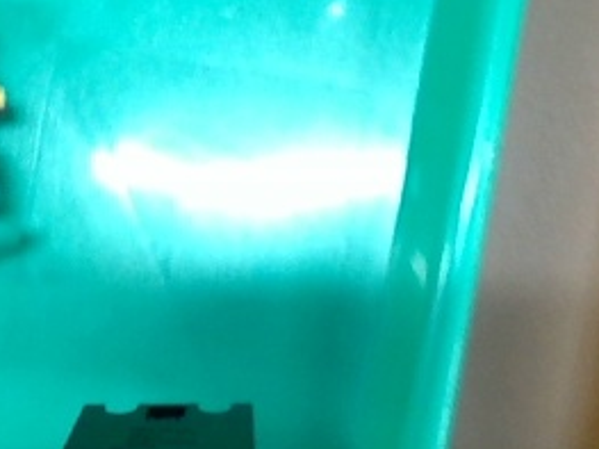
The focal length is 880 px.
Seen from the camera, the surface at [76, 133] lies at a depth of 25.4 centimeters.
The direct distance between the surface at [76, 133] and the surface at [117, 343] works out to 6.2 centimeters.
In this image, the depth of the surface at [452, 210] is roughly 23.7 centimeters.
A straight line from the surface at [108, 35] to the surface at [550, 397] would be 16.3 centimeters long.
The distance from the camera to the surface at [253, 110] is 25.3 centimeters.
From where the picture was taken, the surface at [108, 35] is about 25.4 centimeters away.
